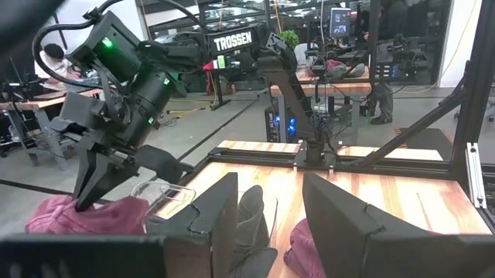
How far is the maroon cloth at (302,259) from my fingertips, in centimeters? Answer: 36.7
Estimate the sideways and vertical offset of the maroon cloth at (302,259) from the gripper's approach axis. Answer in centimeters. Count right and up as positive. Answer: (7.8, -27.5)
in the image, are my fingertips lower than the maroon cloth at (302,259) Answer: no
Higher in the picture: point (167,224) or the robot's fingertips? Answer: the robot's fingertips
